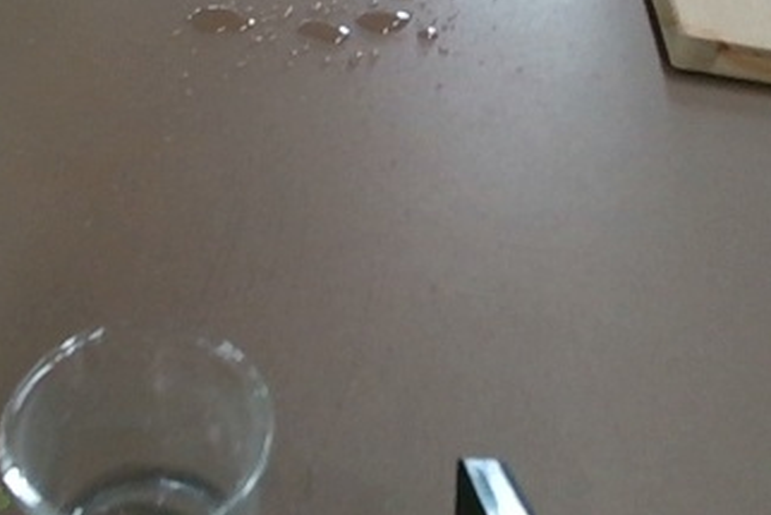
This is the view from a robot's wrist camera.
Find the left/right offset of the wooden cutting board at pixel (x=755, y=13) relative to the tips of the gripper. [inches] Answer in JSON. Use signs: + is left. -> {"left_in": -9.3}
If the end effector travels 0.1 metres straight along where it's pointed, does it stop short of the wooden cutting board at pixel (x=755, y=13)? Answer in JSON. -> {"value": true}
